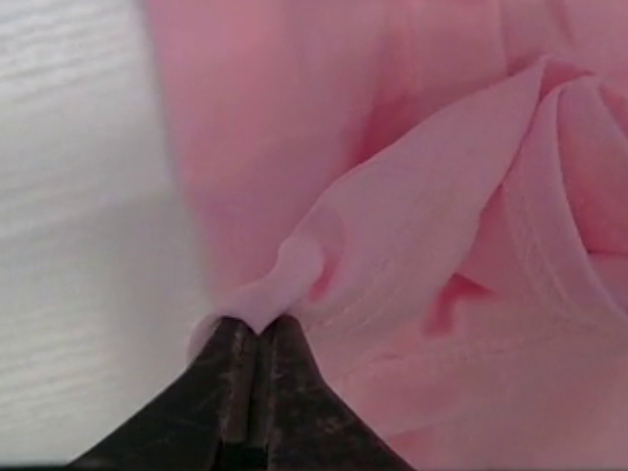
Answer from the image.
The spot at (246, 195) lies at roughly 22.3 centimeters from the camera.
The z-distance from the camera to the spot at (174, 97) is 22.2 centimeters.
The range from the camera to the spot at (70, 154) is 22.7 centimeters.
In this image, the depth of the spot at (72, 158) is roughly 22.7 centimeters.
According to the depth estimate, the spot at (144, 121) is 22.7 centimeters from the camera.
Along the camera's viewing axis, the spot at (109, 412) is 25.0 centimeters out.
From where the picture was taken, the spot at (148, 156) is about 23.0 centimeters away.
